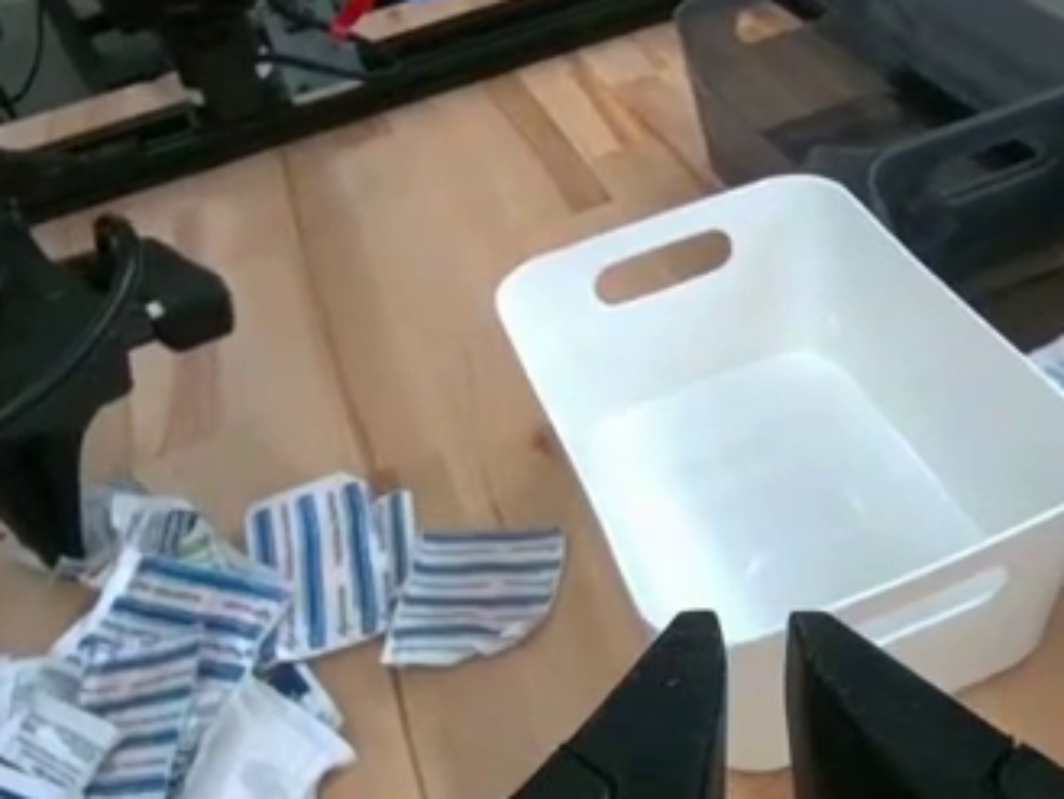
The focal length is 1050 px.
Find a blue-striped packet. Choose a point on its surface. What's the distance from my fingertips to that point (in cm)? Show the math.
Where the fingertips would meet: pixel (777, 670), depth ≈ 10.9 cm
Blue-striped packet: pixel (483, 574), depth ≈ 39.1 cm
Ahead = object depth − fingertip depth = 39.1 − 10.9 = 28.2 cm
Right of the fingertips ≈ -8.2 cm
Down from the fingertips ≈ 1.2 cm
Straight-line distance = √(ahead² + right² + down²) = √(28.2² + (-8.2)² + 1.2²) = 29.4 cm
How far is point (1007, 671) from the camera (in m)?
0.33
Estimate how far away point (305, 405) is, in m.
0.48
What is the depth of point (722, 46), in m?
0.56
